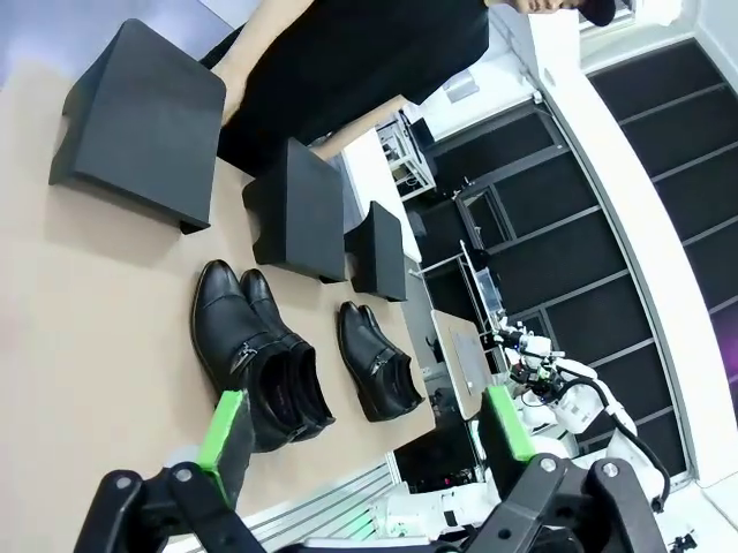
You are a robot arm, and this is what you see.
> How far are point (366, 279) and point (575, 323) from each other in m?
3.98
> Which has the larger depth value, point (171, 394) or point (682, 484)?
point (682, 484)
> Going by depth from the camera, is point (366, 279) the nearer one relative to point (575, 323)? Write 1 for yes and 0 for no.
1
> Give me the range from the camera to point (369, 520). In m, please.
0.93
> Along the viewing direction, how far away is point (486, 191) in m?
5.05
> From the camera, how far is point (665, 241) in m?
3.66
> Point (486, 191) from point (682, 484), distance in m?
4.26
